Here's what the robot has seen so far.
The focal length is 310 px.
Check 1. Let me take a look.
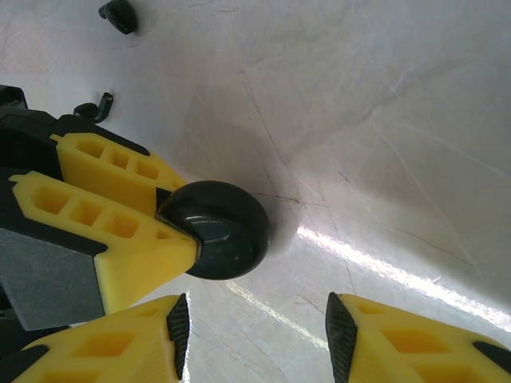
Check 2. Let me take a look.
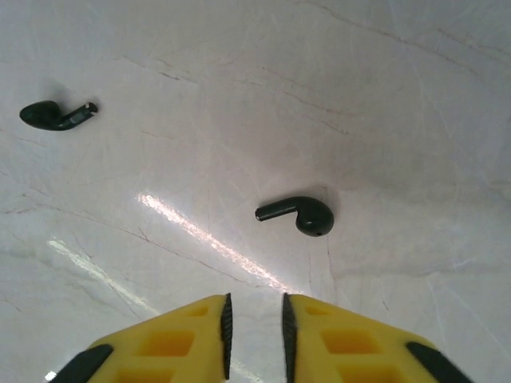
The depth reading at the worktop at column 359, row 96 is 4.6 inches.
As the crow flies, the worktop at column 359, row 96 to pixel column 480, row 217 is 2.6 inches.
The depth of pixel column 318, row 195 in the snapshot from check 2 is 5.2 inches.
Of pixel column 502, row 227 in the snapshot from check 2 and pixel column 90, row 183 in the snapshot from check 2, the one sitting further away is pixel column 90, row 183 in the snapshot from check 2.
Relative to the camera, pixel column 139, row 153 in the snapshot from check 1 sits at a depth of 5.6 inches.
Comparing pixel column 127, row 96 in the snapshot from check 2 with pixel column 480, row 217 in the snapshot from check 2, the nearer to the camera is pixel column 480, row 217 in the snapshot from check 2.
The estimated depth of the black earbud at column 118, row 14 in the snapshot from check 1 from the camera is 6.2 inches.
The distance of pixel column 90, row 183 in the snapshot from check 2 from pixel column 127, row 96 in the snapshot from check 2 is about 1.9 inches.
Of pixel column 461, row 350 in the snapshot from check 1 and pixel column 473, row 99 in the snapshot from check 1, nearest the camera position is pixel column 461, row 350 in the snapshot from check 1.
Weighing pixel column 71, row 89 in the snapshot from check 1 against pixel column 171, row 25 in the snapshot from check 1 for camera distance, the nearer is pixel column 171, row 25 in the snapshot from check 1.
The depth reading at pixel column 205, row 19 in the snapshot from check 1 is 5.3 inches.
